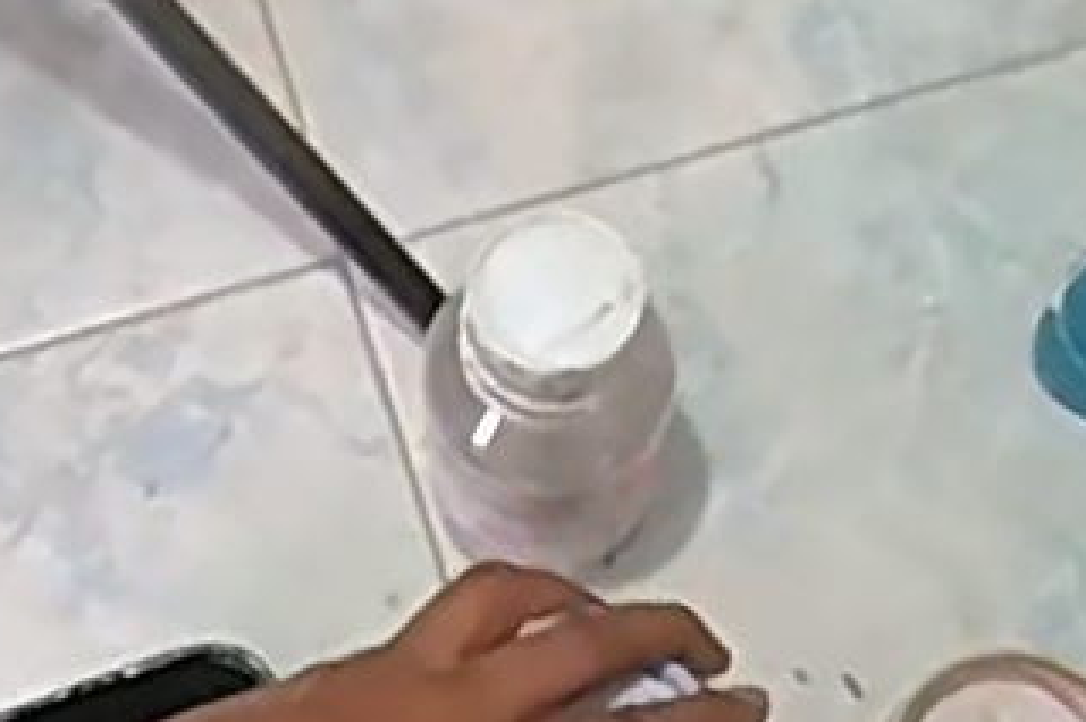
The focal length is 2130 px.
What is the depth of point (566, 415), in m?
0.610
